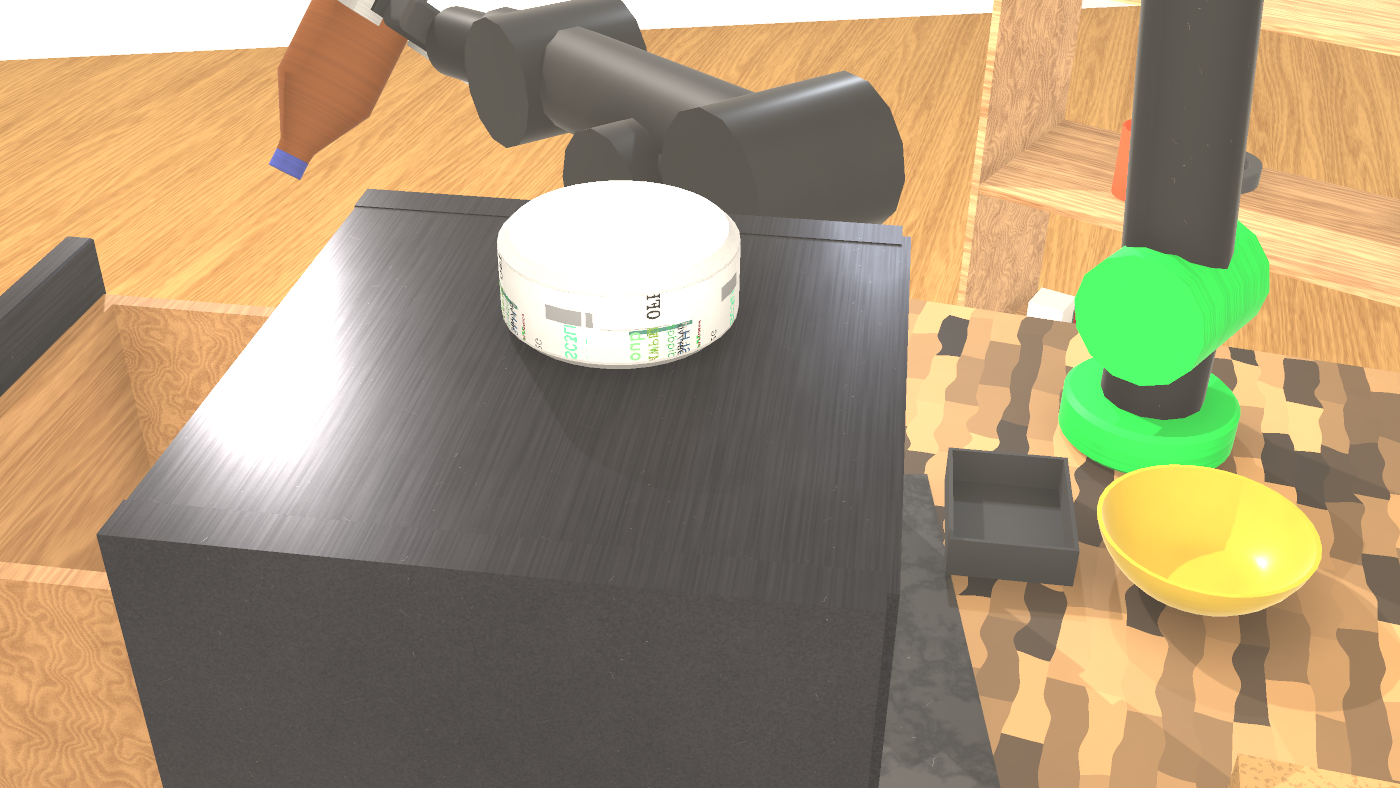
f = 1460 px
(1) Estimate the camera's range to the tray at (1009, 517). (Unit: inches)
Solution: 38.3 inches
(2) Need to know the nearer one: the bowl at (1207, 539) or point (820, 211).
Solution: point (820, 211)
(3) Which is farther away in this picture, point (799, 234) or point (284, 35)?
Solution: point (284, 35)
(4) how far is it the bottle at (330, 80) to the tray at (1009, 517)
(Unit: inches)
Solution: 27.2 inches
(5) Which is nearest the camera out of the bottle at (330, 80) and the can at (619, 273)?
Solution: the can
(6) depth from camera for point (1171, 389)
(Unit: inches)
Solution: 39.6 inches
